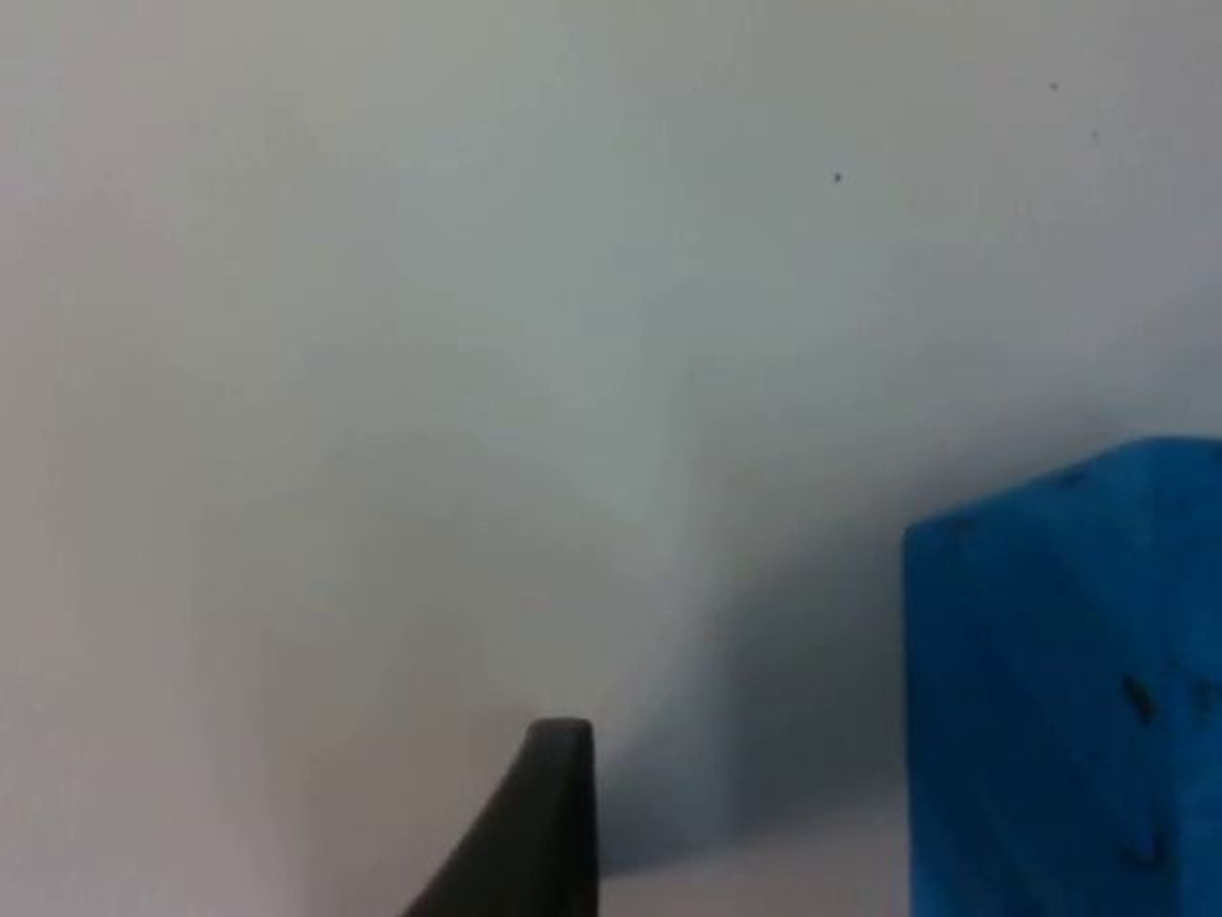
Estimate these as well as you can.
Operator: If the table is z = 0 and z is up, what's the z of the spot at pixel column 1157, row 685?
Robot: It's 4.7 centimetres up.
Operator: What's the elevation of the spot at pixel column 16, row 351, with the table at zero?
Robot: It's 0.0 centimetres up.
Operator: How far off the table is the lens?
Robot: It's 12.8 centimetres up.
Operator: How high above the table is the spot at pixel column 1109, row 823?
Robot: Its height is 4.2 centimetres.
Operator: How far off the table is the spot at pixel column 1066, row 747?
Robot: It's 3.6 centimetres up.
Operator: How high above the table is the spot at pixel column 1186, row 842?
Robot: It's 4.9 centimetres up.
